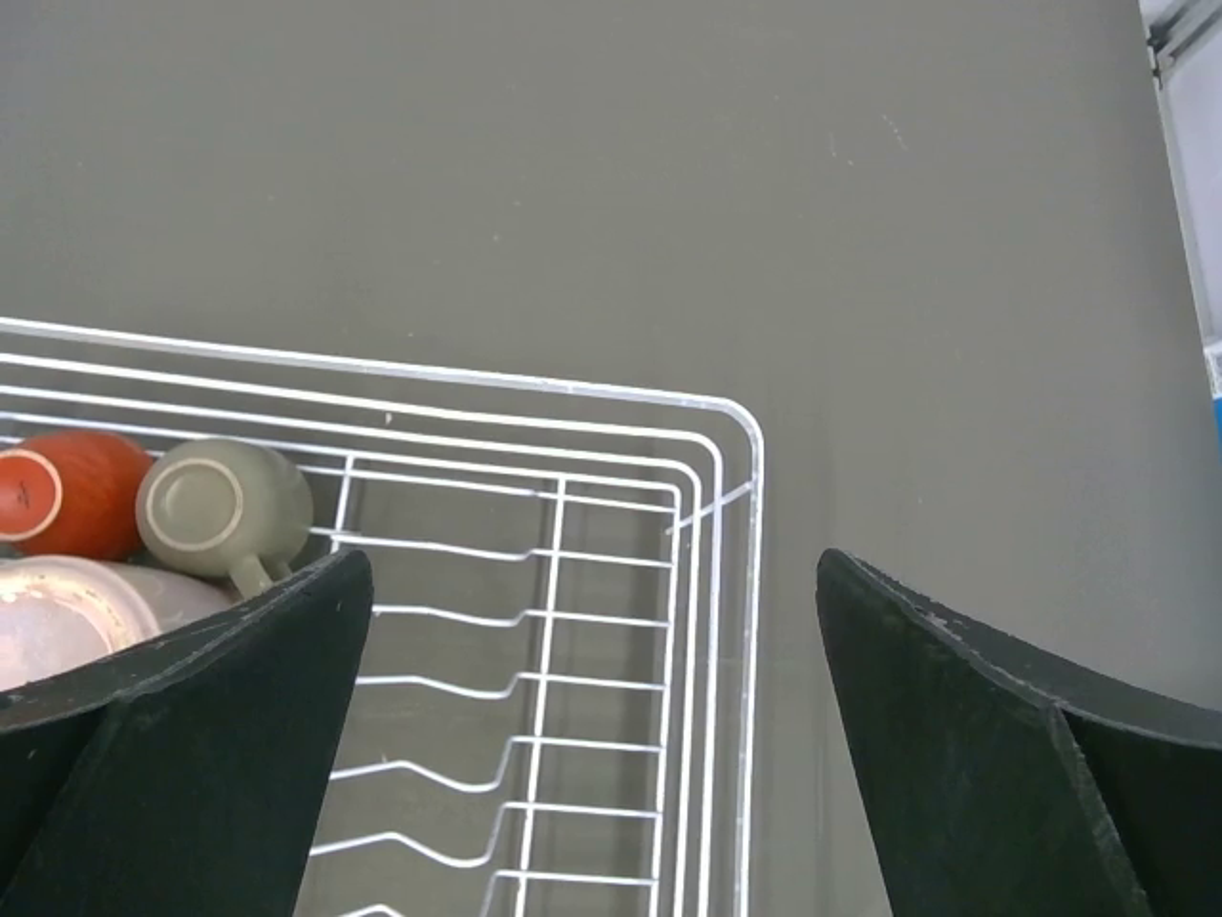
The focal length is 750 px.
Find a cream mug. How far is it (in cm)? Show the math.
Position in the image: (222, 505)
Edge pixels: (199, 576), (250, 444)
Size in the image = sqrt((250 - 199)^2 + (576 - 444)^2) = 142 px
Real size ≈ 6.1 cm
Depth = focal length * real size / size in the image = 750 * 6.1 / 142 = 32.2 cm
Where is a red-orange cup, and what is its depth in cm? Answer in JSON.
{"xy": [69, 482], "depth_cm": 31.3}
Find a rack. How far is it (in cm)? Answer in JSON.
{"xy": [554, 702], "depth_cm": 38.4}
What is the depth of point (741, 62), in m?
0.51
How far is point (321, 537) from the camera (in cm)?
39.2
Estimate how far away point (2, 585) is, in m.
0.24
